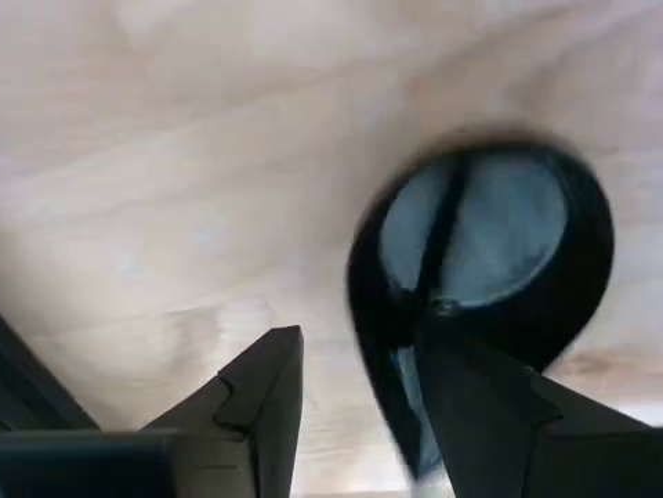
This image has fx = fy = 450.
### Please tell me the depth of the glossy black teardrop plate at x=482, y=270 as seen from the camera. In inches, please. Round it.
Estimated at 4 inches.

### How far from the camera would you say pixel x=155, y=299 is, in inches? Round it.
Approximately 5 inches.

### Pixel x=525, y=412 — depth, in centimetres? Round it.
6 centimetres.

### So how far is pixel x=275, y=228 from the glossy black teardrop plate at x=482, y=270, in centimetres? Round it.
I get 5 centimetres.

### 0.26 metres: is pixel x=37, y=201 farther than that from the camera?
Nope

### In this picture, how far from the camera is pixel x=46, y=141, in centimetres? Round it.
Pixel x=46, y=141 sits about 11 centimetres away.

